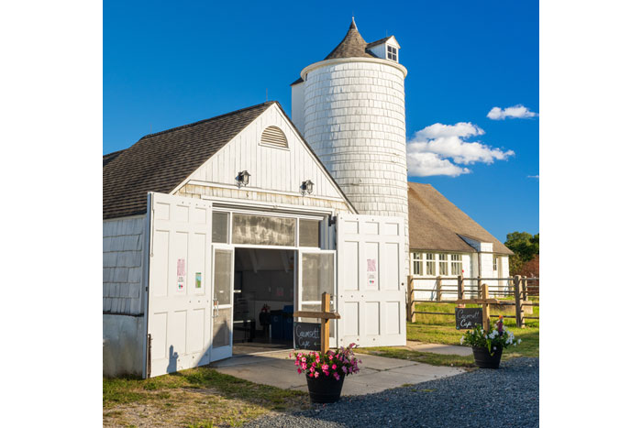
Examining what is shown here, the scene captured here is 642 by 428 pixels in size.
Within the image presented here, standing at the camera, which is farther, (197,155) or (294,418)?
(197,155)

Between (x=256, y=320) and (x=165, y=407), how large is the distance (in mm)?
8342

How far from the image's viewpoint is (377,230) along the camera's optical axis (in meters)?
12.1

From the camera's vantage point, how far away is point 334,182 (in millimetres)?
12203

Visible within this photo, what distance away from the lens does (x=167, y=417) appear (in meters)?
6.34

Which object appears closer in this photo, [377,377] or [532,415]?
[532,415]

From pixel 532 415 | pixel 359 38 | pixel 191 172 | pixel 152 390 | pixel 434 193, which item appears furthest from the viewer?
pixel 434 193

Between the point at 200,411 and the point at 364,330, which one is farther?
the point at 364,330

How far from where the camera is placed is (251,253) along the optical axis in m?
15.4

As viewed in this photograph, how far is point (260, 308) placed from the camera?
49.3 ft

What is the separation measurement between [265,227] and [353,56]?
10.8 m

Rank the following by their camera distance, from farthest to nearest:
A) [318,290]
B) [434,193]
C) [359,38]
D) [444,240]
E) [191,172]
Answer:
[434,193] > [444,240] > [359,38] > [318,290] > [191,172]

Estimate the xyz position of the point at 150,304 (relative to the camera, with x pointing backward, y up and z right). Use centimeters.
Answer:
(-833, -135, -252)

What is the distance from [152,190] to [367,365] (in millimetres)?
4806

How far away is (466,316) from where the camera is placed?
991 centimetres

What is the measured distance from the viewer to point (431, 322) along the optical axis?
1766 centimetres

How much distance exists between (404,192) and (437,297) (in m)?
3.84

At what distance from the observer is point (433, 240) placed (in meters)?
26.9

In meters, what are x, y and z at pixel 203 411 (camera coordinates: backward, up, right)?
(-6.58, -2.32, -1.38)

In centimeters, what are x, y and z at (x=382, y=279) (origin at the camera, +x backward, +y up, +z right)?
(-1200, -139, 132)

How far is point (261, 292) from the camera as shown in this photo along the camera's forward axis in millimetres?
15211

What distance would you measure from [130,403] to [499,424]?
14.3ft

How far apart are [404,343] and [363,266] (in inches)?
78.8
